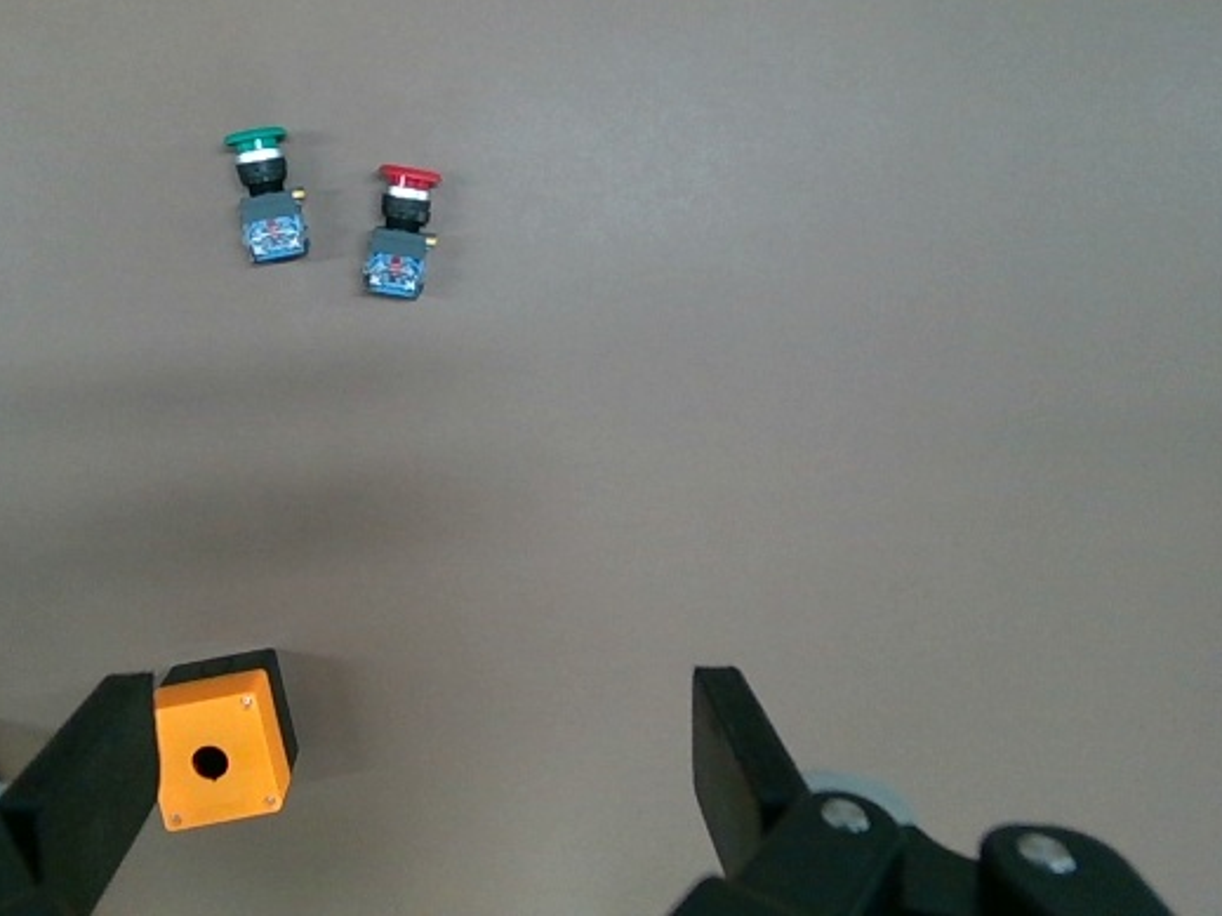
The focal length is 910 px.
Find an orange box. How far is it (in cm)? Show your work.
Pixel: (227, 740)
Endpoints: (206, 663), (235, 818)
Apparent size = sqrt((235 - 206)**2 + (818 - 663)**2) = 158 px
Actual size ~ 9.4 cm
Distance = focal length * actual size / apparent size = 910 * 9.4 / 158 = 54.1 cm
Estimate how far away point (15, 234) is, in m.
0.566
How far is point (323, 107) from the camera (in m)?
0.561
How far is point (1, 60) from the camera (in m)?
0.552
